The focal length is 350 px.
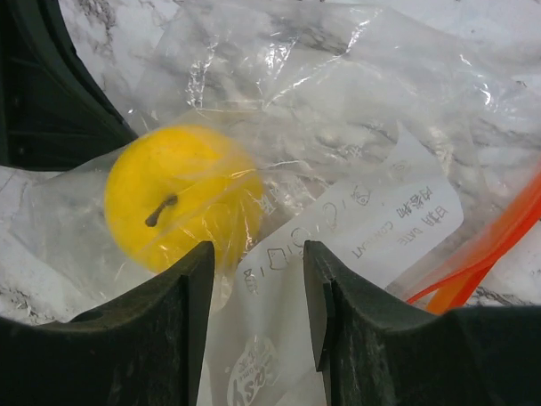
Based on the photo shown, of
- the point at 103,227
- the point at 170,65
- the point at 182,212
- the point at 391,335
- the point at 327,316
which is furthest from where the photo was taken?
the point at 170,65

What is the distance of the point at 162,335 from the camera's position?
75 mm

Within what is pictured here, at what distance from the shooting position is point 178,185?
176 millimetres

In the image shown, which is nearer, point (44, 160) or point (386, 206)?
point (386, 206)

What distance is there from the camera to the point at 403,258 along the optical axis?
0.18m

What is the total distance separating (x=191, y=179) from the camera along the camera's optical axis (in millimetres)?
176

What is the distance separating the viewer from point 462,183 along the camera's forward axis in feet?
0.65

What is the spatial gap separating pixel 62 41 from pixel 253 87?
0.12 m

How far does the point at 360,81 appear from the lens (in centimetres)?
23.1

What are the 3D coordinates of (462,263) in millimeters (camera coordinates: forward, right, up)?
(185, 103, -32)

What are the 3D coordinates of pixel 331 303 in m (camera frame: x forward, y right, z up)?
(0.088, 0.015, -0.025)

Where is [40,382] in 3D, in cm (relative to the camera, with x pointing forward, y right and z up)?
(4.1, -2.7, -2.1)

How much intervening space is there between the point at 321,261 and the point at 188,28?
24.2cm

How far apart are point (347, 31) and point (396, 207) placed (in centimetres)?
13.5

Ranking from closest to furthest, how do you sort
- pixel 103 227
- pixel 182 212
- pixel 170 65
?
pixel 182 212 < pixel 103 227 < pixel 170 65

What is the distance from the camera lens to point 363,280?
0.10 meters

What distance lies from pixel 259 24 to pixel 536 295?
24.8cm

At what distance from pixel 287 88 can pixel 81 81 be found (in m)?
0.13

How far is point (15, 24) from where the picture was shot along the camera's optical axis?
170mm

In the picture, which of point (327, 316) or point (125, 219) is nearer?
point (327, 316)

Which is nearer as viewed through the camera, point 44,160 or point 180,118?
point 44,160

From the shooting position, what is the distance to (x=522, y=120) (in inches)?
7.89

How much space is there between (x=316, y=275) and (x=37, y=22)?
185 millimetres
